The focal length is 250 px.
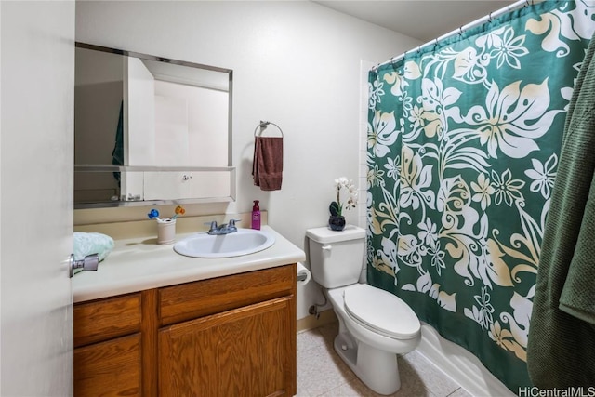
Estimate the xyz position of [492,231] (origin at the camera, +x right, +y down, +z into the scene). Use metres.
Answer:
(0.93, 0.16, 1.20)

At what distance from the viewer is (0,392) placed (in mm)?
240

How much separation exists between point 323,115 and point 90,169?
140 cm

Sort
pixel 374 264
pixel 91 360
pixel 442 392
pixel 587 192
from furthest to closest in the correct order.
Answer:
pixel 374 264 > pixel 442 392 > pixel 91 360 > pixel 587 192

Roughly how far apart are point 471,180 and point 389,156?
0.58 meters

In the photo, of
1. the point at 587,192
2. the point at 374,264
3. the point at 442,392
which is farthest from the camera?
the point at 374,264

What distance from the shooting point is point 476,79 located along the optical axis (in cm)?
126

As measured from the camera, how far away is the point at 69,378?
0.67m

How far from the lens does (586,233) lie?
2.06ft

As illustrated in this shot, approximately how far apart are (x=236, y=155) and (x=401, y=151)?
1.08 metres

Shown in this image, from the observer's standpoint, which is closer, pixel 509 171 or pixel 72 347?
pixel 72 347

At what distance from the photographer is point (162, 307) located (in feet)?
3.09

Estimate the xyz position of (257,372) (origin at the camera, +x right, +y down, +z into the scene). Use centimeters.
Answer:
(-18, 79, 114)

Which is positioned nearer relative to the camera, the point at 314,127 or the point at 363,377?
the point at 363,377

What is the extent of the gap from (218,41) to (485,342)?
7.10 ft

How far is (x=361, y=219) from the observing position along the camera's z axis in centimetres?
198

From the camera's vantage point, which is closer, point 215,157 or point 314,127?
point 215,157

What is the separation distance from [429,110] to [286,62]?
945mm

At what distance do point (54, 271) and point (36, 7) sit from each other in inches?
16.6

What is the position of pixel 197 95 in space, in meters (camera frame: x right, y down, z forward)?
(-0.57, -0.59, 1.43)

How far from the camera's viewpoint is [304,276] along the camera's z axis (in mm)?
1299

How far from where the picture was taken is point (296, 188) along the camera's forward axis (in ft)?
5.71

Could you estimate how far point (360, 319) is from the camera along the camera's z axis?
1.33 m
